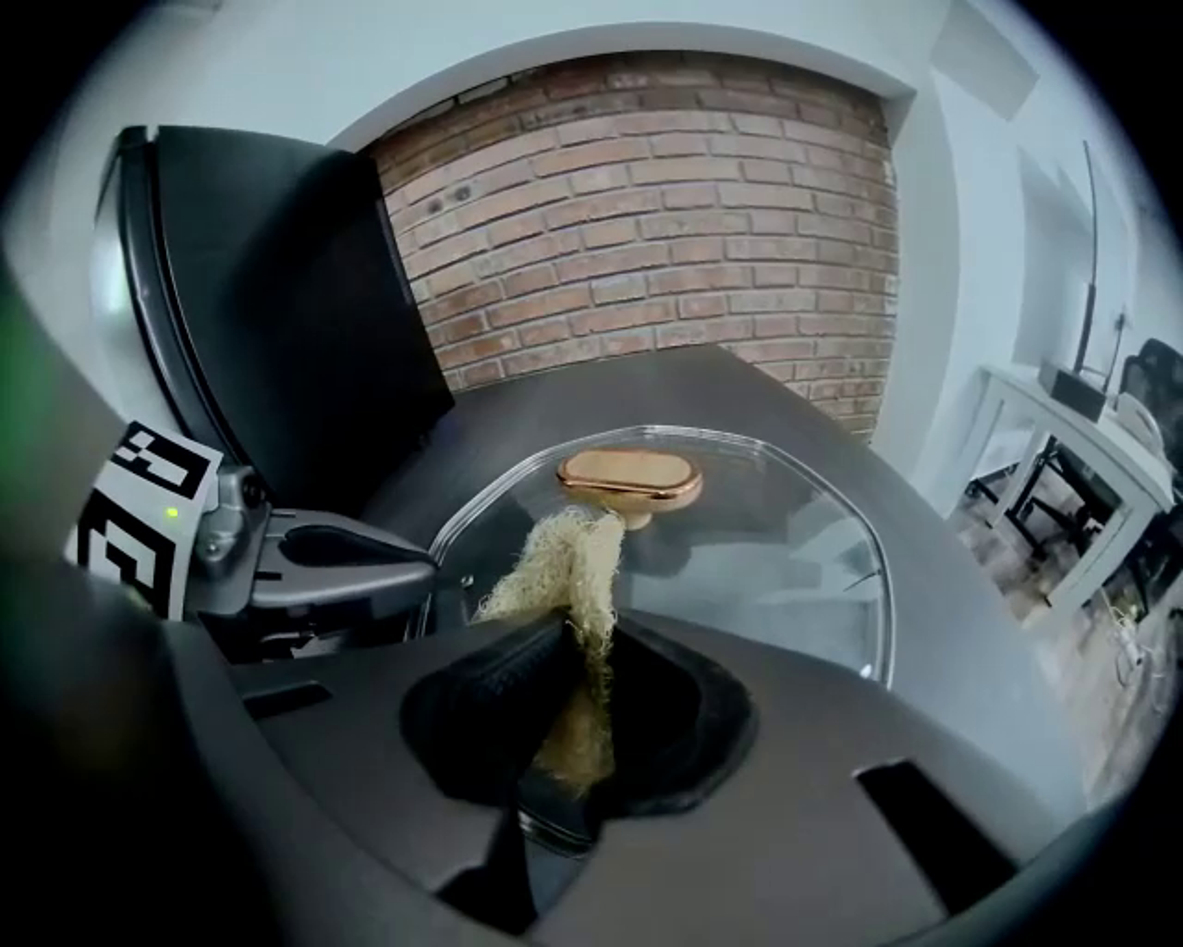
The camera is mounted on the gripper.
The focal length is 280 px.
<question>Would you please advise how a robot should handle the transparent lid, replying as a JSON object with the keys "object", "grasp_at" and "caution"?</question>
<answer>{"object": "clear lid", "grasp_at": "the raised tan and copper-coloured handle on top", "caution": "Lift it gently and keep it level, as it looks like glass and could break if knocked or dropped."}</answer>
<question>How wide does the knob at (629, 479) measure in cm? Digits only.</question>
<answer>4.4</answer>
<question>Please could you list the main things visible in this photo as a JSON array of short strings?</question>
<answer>["dark gripper jaws", "pale fibrous material", "clear lid with a tan and copper-coloured handle", "dark tabletop", "second gripper with black and white markers", "large black cabinet-like object", "brick wall", "white table", "black chair", "wood-look floor"]</answer>
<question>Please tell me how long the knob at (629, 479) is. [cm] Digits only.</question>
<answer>6.6</answer>
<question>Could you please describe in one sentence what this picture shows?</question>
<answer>A wide-angle view from a gripper shows its dark jaws holding a pale, fibrous piece of material over a clear glass lid with a tan and copper-coloured handle, resting on a dark surface in front of a brick wall.</answer>
